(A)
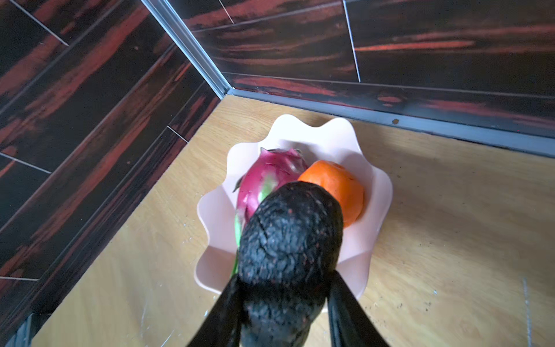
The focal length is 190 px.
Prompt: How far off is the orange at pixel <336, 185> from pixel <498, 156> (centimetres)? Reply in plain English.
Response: Taking depth into account, pixel <498, 156> and the orange at pixel <336, 185> are 19.2 cm apart.

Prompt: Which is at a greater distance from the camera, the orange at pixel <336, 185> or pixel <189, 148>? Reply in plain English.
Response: Of the orange at pixel <336, 185> and pixel <189, 148>, the one with the larger depth is pixel <189, 148>.

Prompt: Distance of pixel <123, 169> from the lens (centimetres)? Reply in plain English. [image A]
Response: Relative to the camera, pixel <123, 169> sits at a depth of 51.4 cm.

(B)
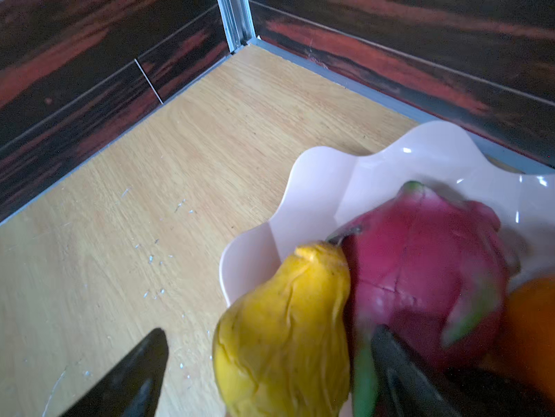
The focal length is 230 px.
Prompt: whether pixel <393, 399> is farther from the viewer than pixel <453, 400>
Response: Yes.

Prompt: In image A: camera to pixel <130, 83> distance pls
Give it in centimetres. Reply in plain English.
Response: The estimated depth of pixel <130, 83> from the camera is 47.0 cm.

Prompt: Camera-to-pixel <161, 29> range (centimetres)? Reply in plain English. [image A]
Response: Pixel <161, 29> sits 48.2 cm from the camera.

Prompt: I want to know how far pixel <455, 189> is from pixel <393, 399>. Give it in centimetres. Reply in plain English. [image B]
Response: Pixel <455, 189> and pixel <393, 399> are 14.6 cm apart.

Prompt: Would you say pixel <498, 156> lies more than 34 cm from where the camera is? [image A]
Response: No.

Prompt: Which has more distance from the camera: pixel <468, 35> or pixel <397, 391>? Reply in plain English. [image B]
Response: Looking at pixel <397, 391> and pixel <468, 35>, the one further back is pixel <468, 35>.

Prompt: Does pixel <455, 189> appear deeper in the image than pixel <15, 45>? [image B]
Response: No.

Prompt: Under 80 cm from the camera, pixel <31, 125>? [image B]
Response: Yes.

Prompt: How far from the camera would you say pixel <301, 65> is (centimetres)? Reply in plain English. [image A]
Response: The distance between the lens and pixel <301, 65> is 34.2 cm.

